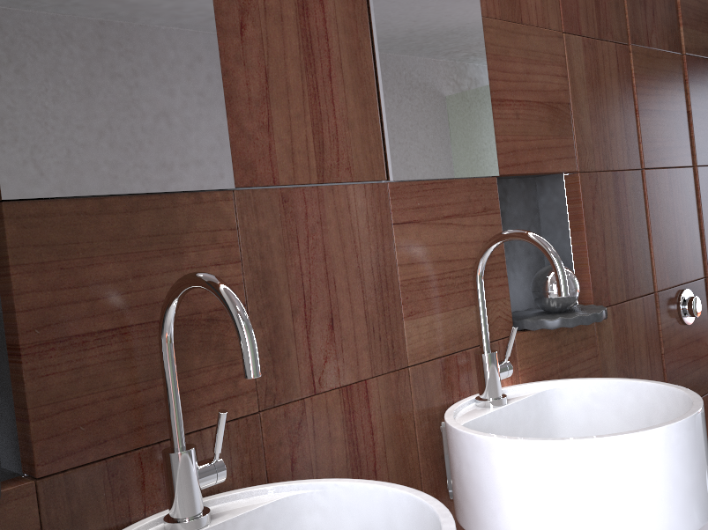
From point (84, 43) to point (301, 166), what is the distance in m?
0.36

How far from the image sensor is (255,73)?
1139mm

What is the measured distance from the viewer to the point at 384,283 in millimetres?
1305

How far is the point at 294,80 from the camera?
1190 millimetres

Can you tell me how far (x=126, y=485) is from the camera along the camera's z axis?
973mm

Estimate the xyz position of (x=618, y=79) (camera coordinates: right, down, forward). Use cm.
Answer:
(66, -46, 191)

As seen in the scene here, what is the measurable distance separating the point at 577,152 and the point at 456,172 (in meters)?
0.45

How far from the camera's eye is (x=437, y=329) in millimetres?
1390

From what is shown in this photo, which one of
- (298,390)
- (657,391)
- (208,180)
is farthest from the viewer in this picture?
(657,391)

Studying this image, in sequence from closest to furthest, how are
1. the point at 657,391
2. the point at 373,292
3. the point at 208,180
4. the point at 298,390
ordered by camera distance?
the point at 208,180
the point at 298,390
the point at 373,292
the point at 657,391

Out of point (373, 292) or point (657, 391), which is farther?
point (657, 391)

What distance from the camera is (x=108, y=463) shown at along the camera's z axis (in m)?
0.96

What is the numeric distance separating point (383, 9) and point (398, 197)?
324 millimetres

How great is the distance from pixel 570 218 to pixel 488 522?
84 centimetres

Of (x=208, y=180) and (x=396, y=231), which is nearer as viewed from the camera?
(x=208, y=180)

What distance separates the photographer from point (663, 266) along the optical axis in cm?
202

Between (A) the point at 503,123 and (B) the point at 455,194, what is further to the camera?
(A) the point at 503,123

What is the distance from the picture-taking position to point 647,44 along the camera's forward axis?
2026mm

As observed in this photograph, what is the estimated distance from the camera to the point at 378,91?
1.31 metres

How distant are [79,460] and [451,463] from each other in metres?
0.60

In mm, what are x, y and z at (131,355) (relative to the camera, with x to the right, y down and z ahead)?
(-277, 113, 986)

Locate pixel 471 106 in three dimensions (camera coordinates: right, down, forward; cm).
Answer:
(22, -30, 148)

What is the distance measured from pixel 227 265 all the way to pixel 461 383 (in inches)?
21.5
